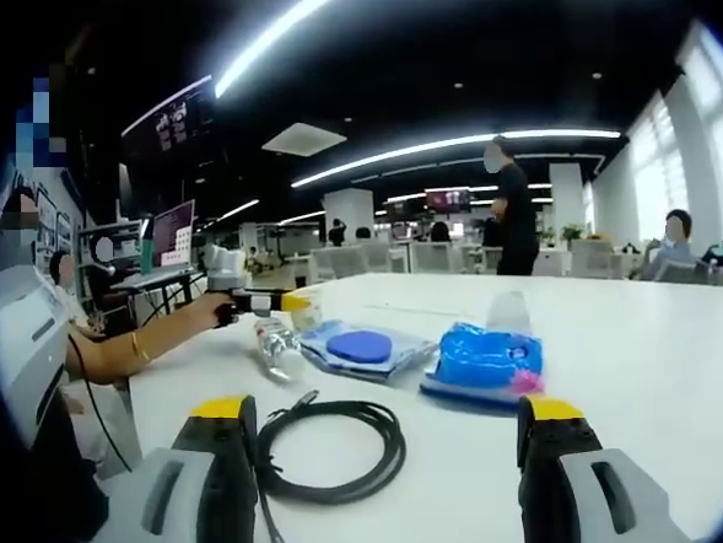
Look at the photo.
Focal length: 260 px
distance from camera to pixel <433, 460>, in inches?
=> 6.3 in
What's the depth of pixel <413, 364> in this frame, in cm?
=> 33.5 cm
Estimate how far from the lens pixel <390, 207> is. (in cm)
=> 513.7 cm
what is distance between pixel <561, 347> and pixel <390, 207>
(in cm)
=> 505.3 cm
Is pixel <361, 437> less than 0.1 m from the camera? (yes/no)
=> no
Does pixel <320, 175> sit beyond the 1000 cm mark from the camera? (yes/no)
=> no
